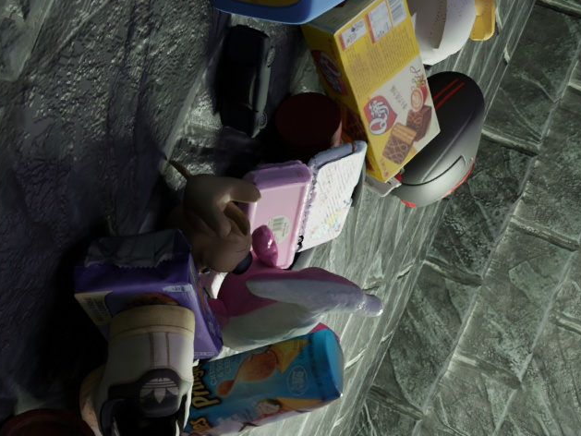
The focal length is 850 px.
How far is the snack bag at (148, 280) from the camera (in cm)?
73.9
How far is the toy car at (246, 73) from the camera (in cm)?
78.9
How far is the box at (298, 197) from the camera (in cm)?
98.4
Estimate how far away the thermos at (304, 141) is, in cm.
103.7
